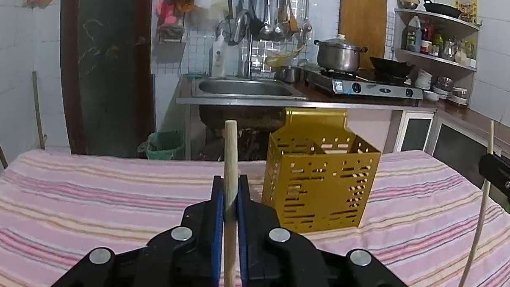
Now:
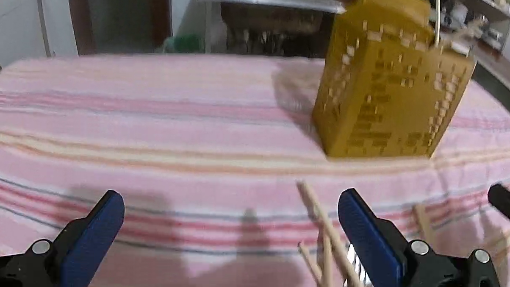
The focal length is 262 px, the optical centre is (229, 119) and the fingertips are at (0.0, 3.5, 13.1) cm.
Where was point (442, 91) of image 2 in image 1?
[353, 179]
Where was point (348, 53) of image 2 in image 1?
[274, 164]
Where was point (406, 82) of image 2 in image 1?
[317, 179]
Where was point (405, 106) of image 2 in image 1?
[321, 195]
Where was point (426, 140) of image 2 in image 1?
[349, 215]
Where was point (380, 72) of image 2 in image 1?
[294, 176]
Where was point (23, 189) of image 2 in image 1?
[54, 250]
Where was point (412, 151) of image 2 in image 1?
[338, 224]
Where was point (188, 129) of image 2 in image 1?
[171, 218]
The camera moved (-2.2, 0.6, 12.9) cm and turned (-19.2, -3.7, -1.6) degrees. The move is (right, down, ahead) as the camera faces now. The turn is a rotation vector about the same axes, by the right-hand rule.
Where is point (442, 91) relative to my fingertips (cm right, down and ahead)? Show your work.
Match in image 1: (353, 179)
Lens distortion: too large to triangulate
Depth by eye ~ 19.5 cm
Right of the camera ~ 21.2 cm
Down from the camera ~ -2.7 cm
Offset = (right, down, depth) - fingertips = (21.2, -2.7, 19.5) - (0.0, 3.5, 13.1) = (21.2, -6.2, 6.4) cm
If I closed now, would that point be between the fingertips? no
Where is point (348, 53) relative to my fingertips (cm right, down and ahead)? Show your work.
Match in image 1: (274, 164)
Lens distortion: too large to triangulate
Depth by eye ~ 20.7 cm
Right of the camera ~ 10.4 cm
Down from the camera ~ -5.8 cm
Offset = (right, down, depth) - fingertips = (10.4, -5.8, 20.7) - (0.0, 3.5, 13.1) = (10.4, -9.3, 7.6) cm
If I closed now, would that point be between the fingertips? no
